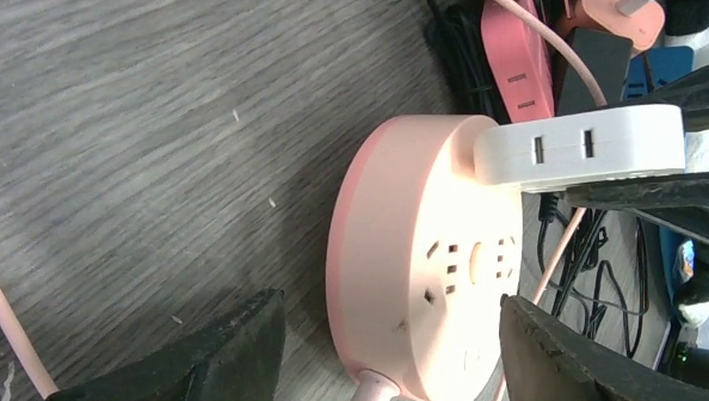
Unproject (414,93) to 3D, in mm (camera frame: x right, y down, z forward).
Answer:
(24, -42, 207)

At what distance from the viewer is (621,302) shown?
390mm

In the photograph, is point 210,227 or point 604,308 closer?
point 210,227

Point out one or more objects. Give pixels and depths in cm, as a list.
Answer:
- round pink socket [419, 270]: 13.4 cm

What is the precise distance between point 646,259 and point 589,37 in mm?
277

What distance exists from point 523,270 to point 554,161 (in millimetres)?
152

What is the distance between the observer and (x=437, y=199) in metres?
0.14

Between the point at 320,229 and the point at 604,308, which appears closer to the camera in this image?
the point at 320,229

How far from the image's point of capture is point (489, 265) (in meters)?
0.17

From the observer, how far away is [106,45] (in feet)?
0.41

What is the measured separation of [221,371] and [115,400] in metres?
0.03

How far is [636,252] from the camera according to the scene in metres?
0.42

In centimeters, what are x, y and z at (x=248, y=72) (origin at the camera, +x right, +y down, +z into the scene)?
(-3.0, -3.6, 15.3)

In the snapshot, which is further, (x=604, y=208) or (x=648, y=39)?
(x=648, y=39)

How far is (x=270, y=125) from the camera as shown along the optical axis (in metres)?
0.16

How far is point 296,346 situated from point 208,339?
6.7cm

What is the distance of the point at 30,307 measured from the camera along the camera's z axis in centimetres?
11.4

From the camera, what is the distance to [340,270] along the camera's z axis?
0.458 feet
